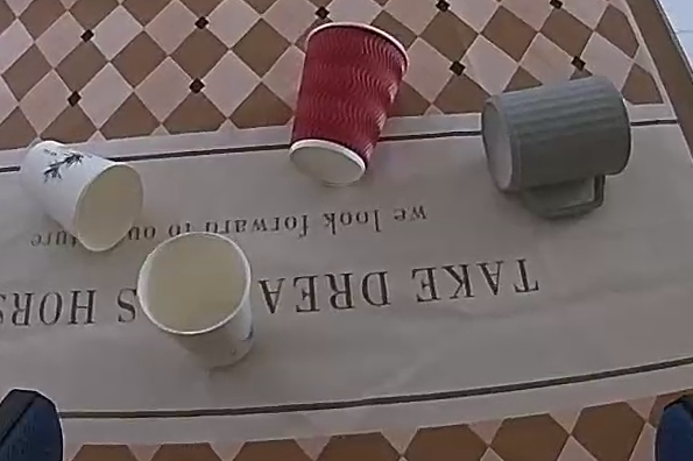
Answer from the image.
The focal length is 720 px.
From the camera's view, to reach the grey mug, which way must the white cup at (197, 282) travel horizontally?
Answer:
Right
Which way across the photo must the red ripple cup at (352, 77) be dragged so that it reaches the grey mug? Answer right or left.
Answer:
Right
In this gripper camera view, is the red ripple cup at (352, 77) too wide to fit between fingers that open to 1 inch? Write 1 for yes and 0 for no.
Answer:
1
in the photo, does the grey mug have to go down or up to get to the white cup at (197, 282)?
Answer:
Down
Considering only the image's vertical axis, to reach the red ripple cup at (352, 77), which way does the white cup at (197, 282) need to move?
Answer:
Up
